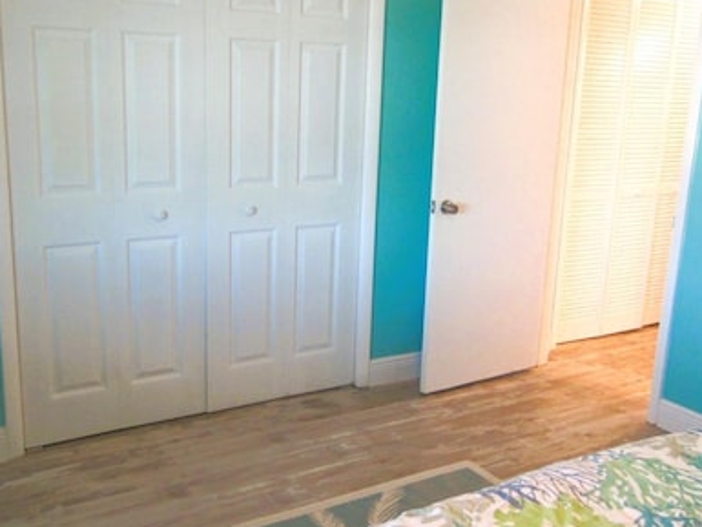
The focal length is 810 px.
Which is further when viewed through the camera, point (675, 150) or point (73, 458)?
point (675, 150)

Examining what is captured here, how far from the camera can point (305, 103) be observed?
340cm

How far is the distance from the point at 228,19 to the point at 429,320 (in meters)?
1.54

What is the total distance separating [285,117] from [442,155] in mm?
700

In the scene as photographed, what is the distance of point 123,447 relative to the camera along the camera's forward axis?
3149 mm

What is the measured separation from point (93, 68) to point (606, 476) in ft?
7.35

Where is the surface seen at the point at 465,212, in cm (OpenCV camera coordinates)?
(52, -23, 364)

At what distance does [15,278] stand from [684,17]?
3715mm

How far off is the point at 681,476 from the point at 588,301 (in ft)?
9.71

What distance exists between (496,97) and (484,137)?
0.61 feet

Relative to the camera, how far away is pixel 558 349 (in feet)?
14.7

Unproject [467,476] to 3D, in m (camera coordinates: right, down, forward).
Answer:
(0.44, 0.79, 3.00)

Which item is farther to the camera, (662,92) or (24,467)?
(662,92)

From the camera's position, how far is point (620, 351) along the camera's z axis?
4.48 m

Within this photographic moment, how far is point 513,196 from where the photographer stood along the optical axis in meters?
3.77

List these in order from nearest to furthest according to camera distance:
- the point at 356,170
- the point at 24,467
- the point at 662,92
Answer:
the point at 24,467, the point at 356,170, the point at 662,92

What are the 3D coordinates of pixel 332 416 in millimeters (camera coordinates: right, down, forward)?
(-77, 659, 3489)

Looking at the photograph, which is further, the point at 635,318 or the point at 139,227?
the point at 635,318

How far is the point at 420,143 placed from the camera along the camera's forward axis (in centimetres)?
372

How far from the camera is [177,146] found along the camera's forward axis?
10.4 feet

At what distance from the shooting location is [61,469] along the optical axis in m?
2.97

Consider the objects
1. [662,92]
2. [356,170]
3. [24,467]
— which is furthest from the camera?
[662,92]

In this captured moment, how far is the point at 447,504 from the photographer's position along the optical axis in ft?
5.31
